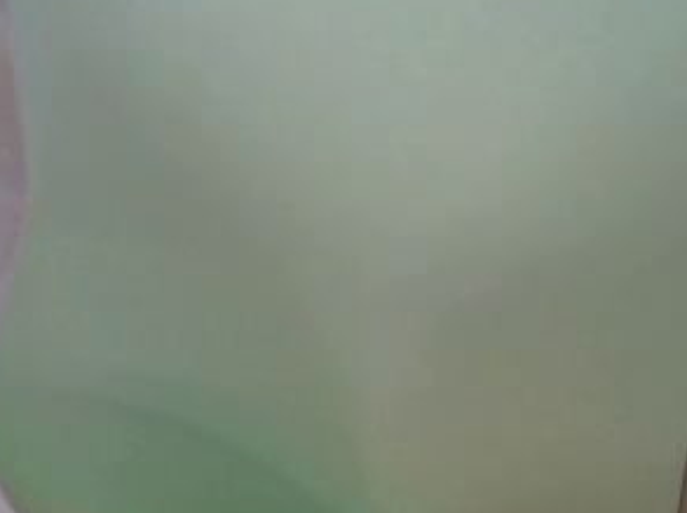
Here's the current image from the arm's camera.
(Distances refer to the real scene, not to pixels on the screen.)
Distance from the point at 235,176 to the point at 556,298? Approximately 4.0 cm
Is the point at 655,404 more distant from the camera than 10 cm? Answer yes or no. No
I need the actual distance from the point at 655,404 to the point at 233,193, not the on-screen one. Approximately 5.1 cm
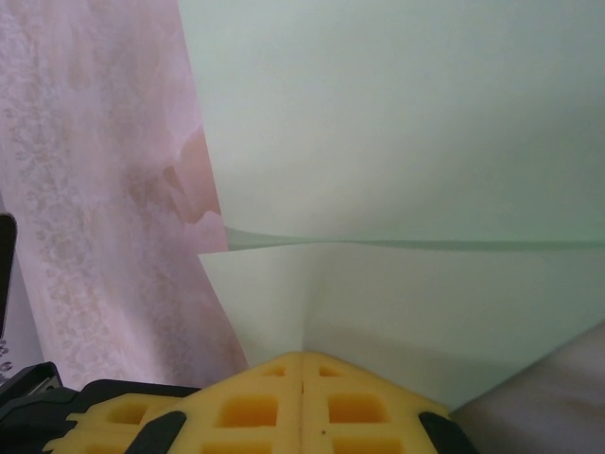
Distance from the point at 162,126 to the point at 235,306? Approximately 6.4 cm
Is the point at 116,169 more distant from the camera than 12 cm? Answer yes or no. Yes
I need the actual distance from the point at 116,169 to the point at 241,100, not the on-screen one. Approximately 9.5 cm
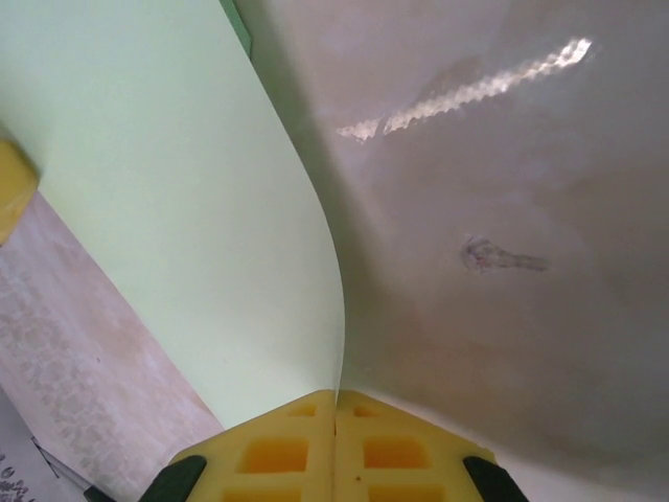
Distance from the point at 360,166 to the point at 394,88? Approximately 1.6 cm
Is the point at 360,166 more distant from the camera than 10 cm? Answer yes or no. No
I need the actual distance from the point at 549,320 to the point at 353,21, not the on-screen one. Approximately 5.9 cm
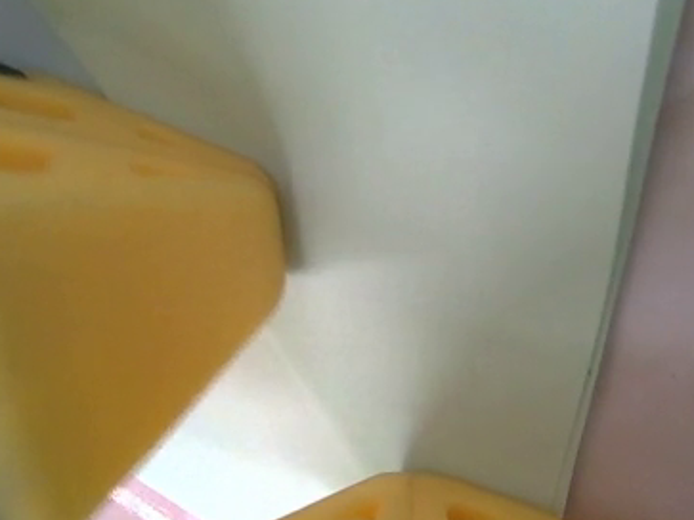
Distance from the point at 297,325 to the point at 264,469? Approximately 2.7 cm
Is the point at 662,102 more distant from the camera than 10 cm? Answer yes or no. No
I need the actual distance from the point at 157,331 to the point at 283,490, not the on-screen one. Approximately 4.7 cm
